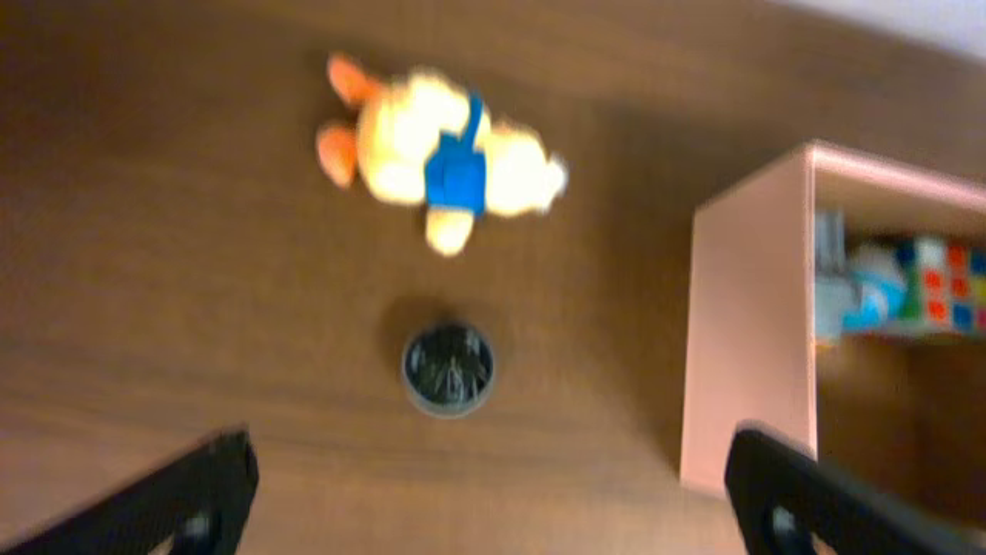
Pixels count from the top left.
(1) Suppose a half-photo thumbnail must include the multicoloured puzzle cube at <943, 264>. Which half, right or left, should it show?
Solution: Right.
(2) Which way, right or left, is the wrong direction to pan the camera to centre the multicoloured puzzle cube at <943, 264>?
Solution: Left.
